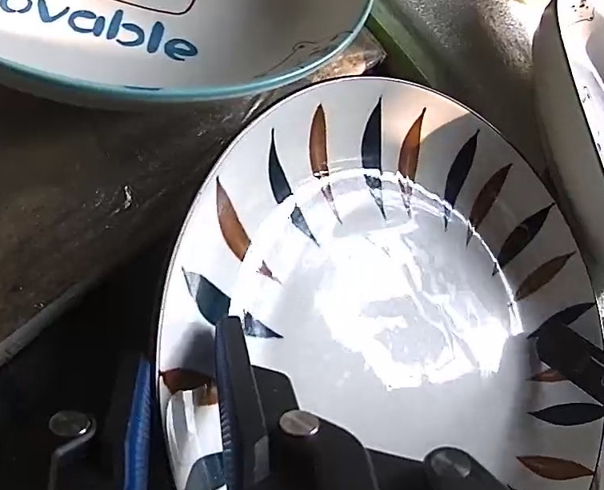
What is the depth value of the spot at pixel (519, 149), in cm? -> Roughly 22.8 cm from the viewpoint.
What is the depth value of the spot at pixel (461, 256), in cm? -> Roughly 18.7 cm from the viewpoint.
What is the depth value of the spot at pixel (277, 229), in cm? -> Roughly 14.4 cm from the viewpoint.
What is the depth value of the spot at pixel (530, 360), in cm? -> Roughly 19.5 cm from the viewpoint.
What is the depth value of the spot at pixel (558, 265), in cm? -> Roughly 19.8 cm from the viewpoint.
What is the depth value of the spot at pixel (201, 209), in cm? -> Roughly 11.9 cm from the viewpoint.
